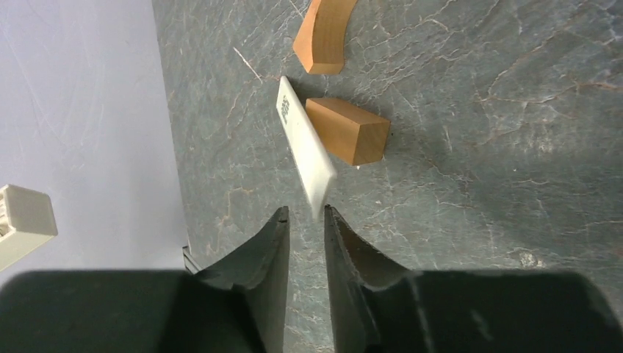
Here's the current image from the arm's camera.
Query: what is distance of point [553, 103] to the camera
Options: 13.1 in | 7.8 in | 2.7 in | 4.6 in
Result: 4.6 in
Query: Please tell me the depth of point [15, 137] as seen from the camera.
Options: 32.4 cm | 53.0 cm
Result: 53.0 cm
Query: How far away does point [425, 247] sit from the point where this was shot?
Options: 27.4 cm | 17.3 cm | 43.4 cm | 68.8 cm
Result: 17.3 cm
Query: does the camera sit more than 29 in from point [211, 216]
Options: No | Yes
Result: No
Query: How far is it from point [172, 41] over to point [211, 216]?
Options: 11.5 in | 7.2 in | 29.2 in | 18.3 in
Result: 11.5 in
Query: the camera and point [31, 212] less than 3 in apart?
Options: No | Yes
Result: No
